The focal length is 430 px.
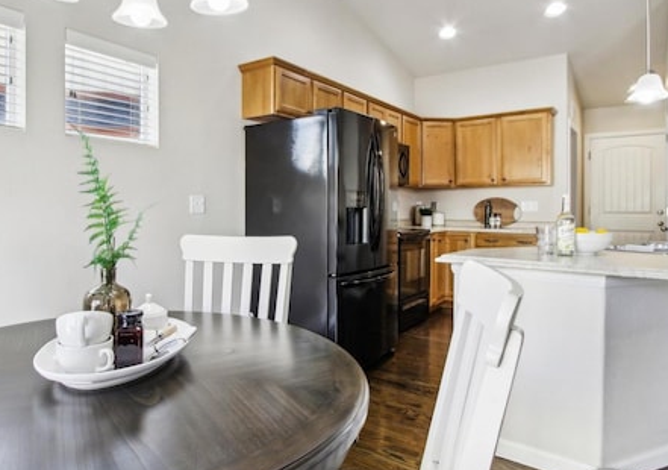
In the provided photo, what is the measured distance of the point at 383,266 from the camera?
128 inches

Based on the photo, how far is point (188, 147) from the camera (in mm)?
2657

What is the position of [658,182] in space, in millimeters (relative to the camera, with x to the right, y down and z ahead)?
(4503, -752, 6685)

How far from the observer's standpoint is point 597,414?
1932 millimetres

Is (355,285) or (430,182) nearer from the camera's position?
(355,285)

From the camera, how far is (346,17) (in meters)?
4.23

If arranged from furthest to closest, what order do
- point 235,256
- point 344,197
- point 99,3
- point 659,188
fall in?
point 659,188 → point 344,197 → point 99,3 → point 235,256

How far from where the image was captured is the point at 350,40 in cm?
433

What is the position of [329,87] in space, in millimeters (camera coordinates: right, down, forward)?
(-53, -1210, 3529)

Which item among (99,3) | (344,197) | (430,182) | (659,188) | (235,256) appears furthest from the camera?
(659,188)

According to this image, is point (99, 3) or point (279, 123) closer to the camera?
point (99, 3)

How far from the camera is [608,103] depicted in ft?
22.3

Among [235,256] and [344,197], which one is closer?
[235,256]

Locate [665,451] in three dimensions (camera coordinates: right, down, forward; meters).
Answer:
(1.42, 0.93, 2.10)

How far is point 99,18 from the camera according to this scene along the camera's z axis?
2.15m

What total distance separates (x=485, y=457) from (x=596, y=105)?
24.8 ft

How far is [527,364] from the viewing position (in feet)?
6.86

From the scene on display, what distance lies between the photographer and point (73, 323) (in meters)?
0.81

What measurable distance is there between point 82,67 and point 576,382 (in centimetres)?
277

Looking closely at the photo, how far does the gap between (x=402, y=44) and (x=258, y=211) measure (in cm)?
318

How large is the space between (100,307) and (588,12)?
5.14 meters

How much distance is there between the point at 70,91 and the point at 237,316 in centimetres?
156

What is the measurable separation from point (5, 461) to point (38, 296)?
1.67 m
